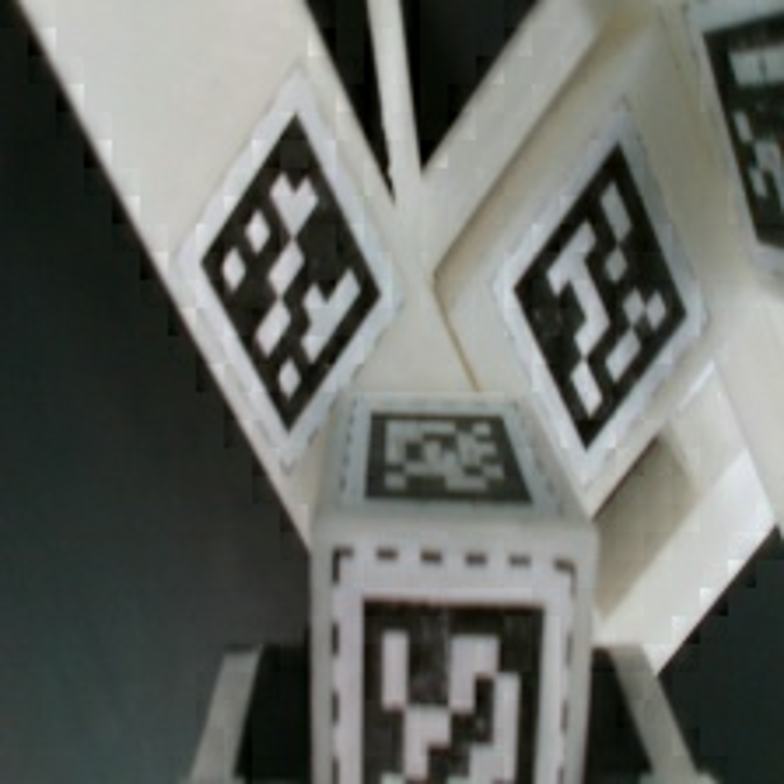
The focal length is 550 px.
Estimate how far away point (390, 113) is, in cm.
9.2
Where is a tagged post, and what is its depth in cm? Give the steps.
Position in the image: (442, 561)
Endpoints: (313, 588), (593, 588)
Apparent size = 593 - 313 = 280 px
Real size ~ 2.9 cm
Distance from the camera = focal length * real size / apparent size = 550 * 2.9 / 280 = 5.7 cm
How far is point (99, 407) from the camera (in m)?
0.190
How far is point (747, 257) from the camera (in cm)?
8.8
